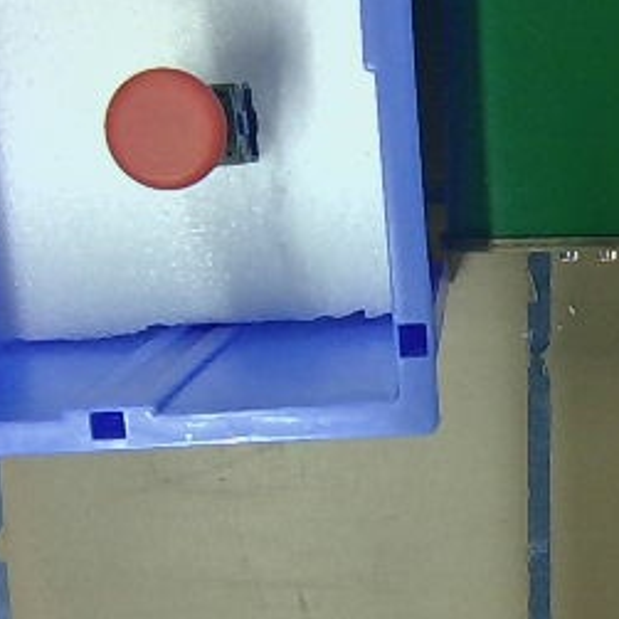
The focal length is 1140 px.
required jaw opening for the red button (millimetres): 38
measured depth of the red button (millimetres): 361
